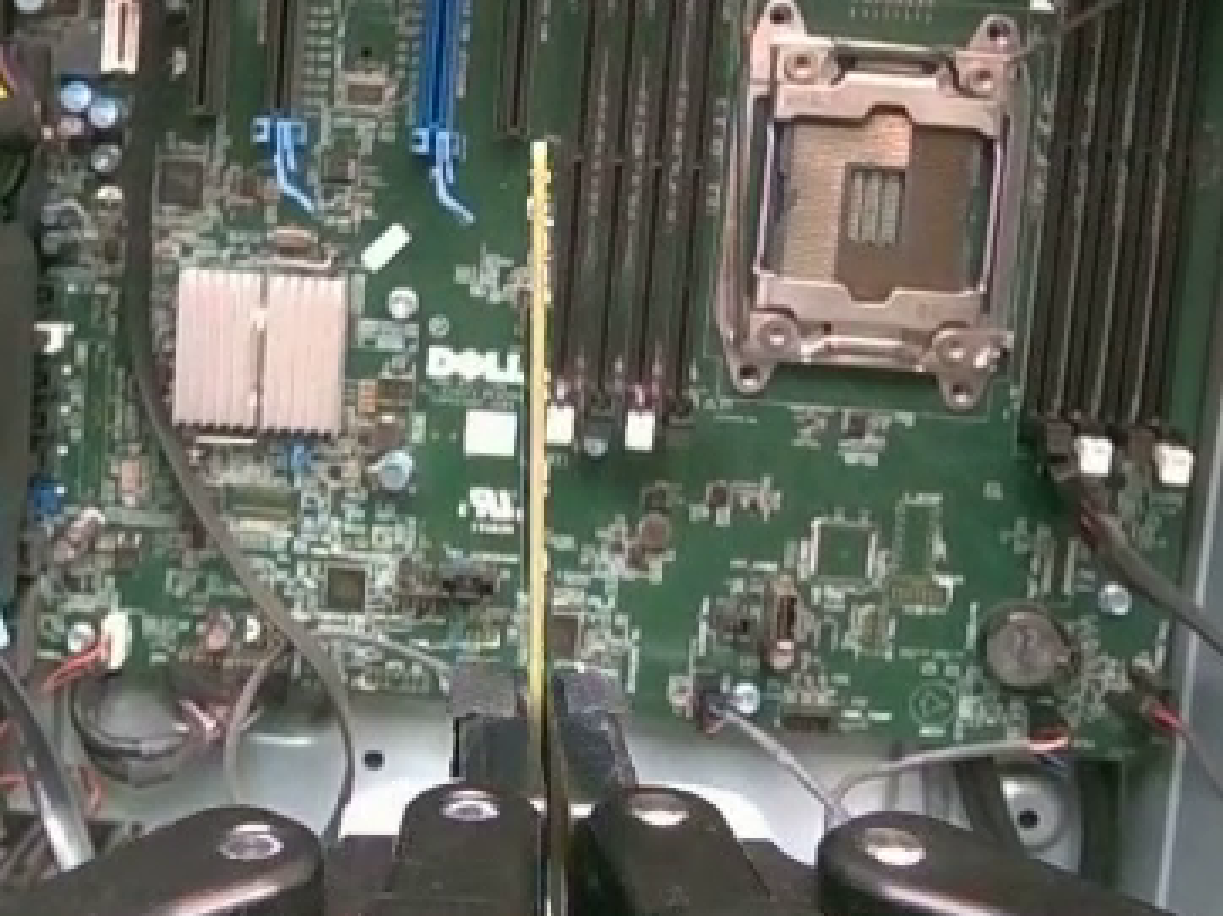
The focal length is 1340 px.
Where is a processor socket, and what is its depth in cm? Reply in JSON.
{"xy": [876, 153], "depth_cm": 34.3}
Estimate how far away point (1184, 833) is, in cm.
34.3
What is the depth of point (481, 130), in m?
0.351
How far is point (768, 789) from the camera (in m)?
0.367
